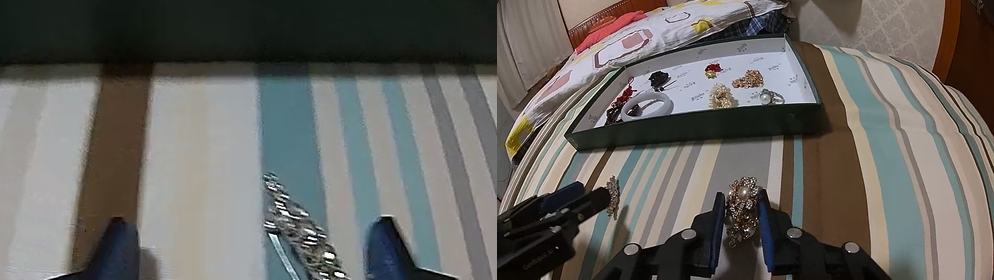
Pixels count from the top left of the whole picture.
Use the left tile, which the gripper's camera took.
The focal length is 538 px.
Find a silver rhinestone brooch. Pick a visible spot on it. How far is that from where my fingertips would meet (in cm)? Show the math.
Where the fingertips would meet: pixel (252, 237), depth ≈ 13.1 cm
Silver rhinestone brooch: pixel (312, 255), depth ≈ 13.4 cm
Forward = object depth − fingertip depth = 13.4 − 13.1 = 0.3 cm
Right of the fingertips ≈ 1.5 cm
Down from the fingertips ≈ 0.6 cm
Total distance = √(forward² + right² + down²) = √(0.3² + 1.5² + 0.6²) = 1.6 cm
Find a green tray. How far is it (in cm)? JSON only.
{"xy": [254, 37], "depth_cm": 16.7}
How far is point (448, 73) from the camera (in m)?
0.191
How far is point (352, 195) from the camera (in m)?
0.151
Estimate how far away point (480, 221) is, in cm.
15.1
